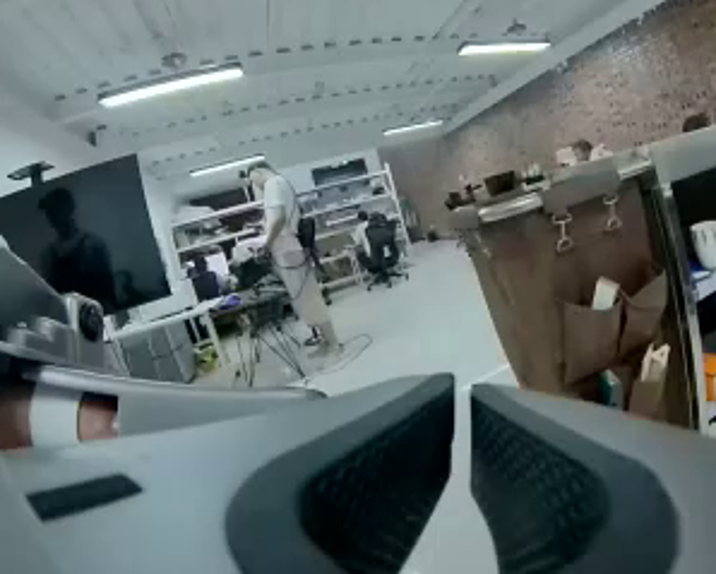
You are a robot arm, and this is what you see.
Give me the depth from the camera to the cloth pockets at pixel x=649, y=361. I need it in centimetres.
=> 51.6 centimetres
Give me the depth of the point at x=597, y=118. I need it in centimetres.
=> 326.7 centimetres
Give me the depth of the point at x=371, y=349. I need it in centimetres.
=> 309.2 centimetres
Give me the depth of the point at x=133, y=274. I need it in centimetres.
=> 175.0 centimetres
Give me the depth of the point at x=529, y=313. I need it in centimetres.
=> 56.1 centimetres
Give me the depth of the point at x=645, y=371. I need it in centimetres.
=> 51.8 centimetres
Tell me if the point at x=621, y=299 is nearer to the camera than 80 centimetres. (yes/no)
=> yes
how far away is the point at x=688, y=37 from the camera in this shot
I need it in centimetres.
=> 181.7 centimetres
